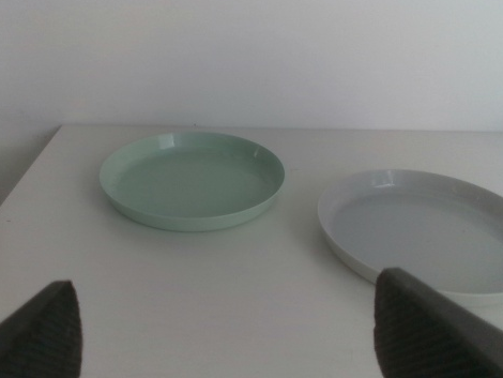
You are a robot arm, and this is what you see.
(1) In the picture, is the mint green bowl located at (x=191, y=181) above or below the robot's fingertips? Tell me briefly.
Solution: In the picture, the mint green bowl located at (x=191, y=181) is above the robot's fingertips.
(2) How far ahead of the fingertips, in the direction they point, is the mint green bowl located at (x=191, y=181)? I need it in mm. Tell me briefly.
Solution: Around 394 mm to go.
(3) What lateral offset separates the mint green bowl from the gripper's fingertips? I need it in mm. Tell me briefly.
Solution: Roughly 31 mm left for the mint green bowl.
